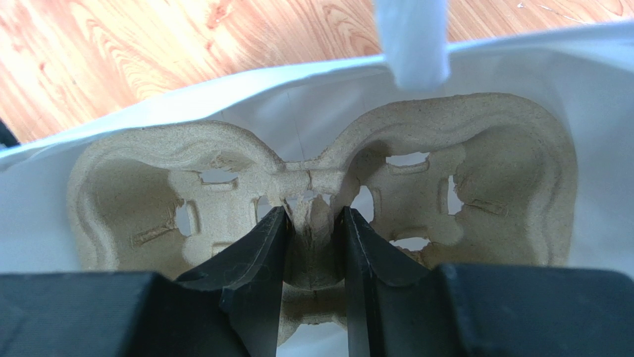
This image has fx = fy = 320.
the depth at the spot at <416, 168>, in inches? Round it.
6
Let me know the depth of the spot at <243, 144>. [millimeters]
118
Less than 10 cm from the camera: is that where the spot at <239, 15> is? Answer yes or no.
no
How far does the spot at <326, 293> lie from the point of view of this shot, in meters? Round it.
0.13
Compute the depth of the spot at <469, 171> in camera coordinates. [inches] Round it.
6
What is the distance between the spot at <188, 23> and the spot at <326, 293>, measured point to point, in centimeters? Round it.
32
